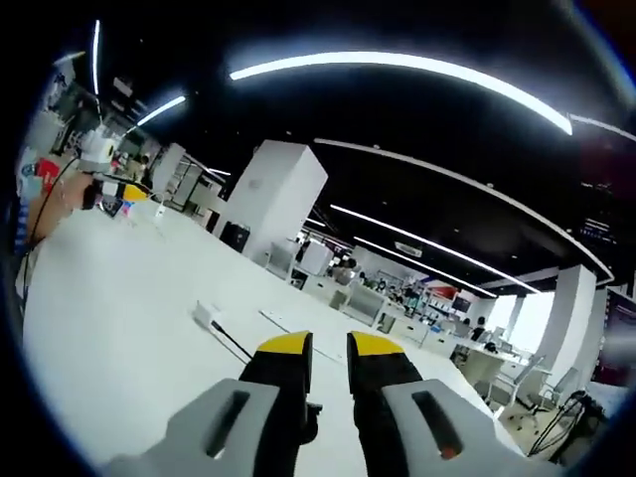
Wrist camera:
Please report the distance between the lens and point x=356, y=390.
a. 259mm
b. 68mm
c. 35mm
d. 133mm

b

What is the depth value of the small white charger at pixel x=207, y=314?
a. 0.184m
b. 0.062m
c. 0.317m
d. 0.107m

c

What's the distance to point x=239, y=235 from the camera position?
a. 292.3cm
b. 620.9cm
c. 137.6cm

a

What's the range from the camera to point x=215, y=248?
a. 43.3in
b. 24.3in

a

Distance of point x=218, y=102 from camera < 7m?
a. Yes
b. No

a

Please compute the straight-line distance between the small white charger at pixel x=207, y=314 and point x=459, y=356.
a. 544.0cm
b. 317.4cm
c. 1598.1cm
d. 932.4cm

b

